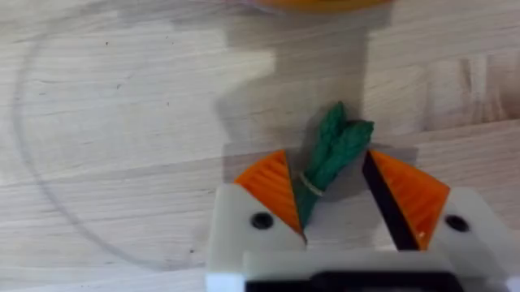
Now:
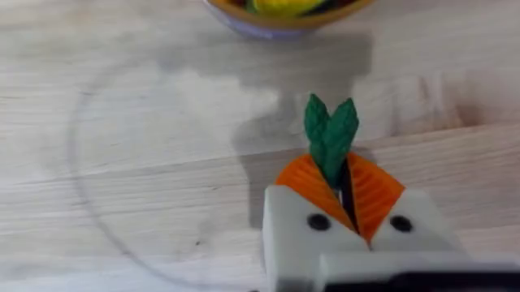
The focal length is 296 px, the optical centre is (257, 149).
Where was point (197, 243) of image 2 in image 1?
[191, 251]
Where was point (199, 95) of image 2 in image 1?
[188, 82]
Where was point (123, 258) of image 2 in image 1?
[107, 269]
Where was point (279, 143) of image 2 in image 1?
[287, 141]
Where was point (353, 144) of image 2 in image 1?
[376, 141]
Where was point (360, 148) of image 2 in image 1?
[383, 145]
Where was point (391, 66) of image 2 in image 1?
[428, 47]
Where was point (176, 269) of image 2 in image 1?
[169, 280]
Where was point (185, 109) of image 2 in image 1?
[172, 100]
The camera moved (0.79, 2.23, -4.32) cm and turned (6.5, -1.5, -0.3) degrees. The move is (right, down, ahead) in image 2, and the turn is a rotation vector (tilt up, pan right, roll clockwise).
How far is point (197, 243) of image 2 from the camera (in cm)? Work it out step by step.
In image 1: (191, 251)
Lens distortion: small
Without the rotation = (191, 251) rotated by (-6.5, 1.5, 0.3) degrees = (196, 289)
Shift in y = 289 - 243 = 46 px
Pixels from centre = 289 - 149 = 140 px
Depth = (focal length · move down - pixels from centre · move ahead) / shift = (296 · 2.23 - 140 · (-4.32)) / 46 = (660.08 - (-604.8)) / 46 = 1264.88 / 46 = 27.5 cm
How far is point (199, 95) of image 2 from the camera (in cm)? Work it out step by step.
In image 1: (188, 82)
Lens distortion: small
Without the rotation = (188, 82) rotated by (-6.5, 1.5, 0.3) degrees = (198, 117)
Shift in y = 117 - 95 = 22 px
Pixels from centre = 117 - 149 = -32 px
Depth = (focal length · move down - pixels from centre · move ahead) / shift = (296 · 2.23 - (-32) · (-4.32)) / 22 = (660.08 - 138.24) / 22 = 521.84 / 22 = 23.7 cm
